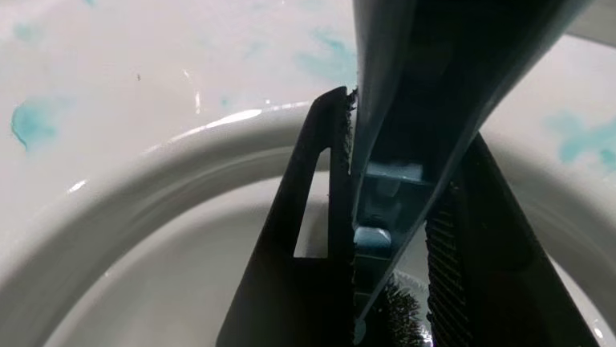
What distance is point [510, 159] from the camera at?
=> Estimated at 191 mm.
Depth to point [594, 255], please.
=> Around 203 mm.
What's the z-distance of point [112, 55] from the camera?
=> About 197 mm.
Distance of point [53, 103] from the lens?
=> The camera is 192 mm from point [53, 103].
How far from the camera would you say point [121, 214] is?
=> It's about 206 mm away.
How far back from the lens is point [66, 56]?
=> Approximately 197 mm.
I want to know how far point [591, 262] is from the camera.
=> Estimated at 209 mm.
